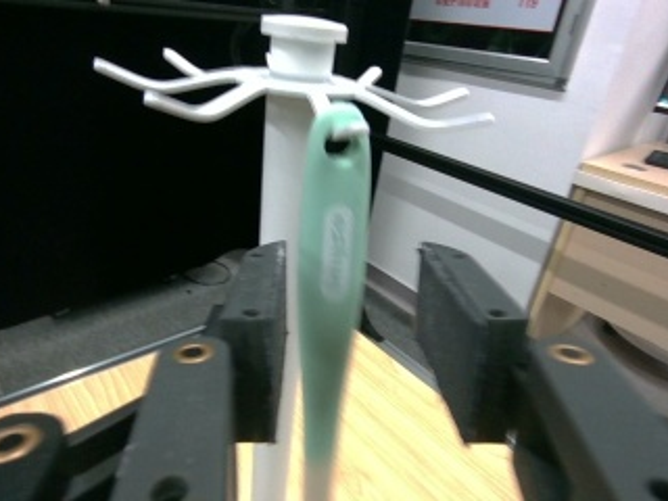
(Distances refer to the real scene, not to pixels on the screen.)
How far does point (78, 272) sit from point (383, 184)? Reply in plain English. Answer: They're about 114 centimetres apart.
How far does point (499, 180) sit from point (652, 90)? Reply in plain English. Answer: They're about 74 centimetres apart.
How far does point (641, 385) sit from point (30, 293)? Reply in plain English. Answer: They're about 203 centimetres apart.
